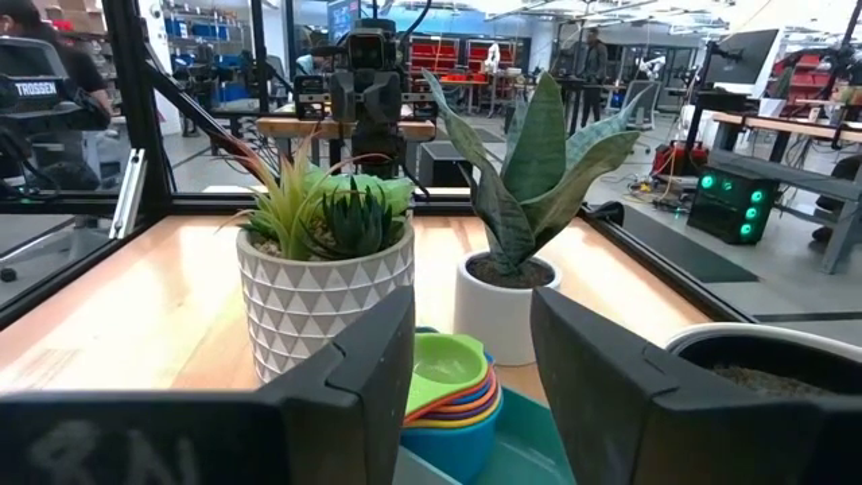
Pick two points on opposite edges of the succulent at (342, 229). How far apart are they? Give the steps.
Real size ≈ 5.8 cm
Edges: (311, 250), (385, 201)
Size in the image = √((385 − 311)² + (250 − 201)²) = 89 px
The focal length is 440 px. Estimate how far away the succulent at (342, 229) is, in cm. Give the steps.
Distance from the camera = focal length × real size ÷ size in the image = 440 × 5.8 ÷ 89 = 28.7 cm
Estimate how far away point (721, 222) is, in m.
3.35
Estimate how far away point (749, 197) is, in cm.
315.2
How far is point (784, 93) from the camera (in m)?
3.36
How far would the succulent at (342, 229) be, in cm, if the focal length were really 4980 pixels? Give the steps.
Distance from the camera = focal length × real size ÷ size in the image = 4980 × 5.8 ÷ 89 = 324.5 cm
